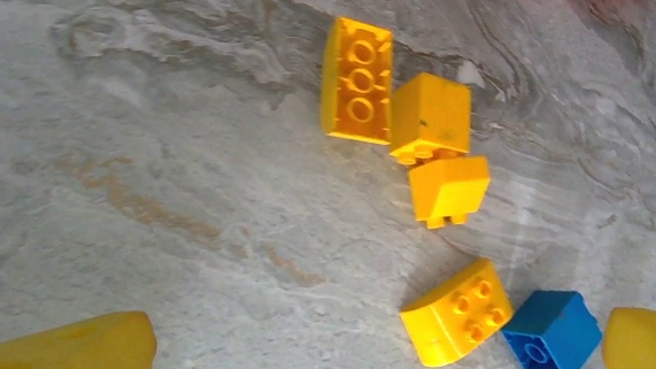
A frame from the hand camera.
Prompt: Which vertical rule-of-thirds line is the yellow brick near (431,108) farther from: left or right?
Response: Left

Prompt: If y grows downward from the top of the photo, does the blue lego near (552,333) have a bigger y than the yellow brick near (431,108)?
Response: Yes

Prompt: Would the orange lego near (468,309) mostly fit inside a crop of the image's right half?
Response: Yes

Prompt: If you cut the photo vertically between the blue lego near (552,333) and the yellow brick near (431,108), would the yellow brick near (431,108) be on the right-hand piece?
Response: No

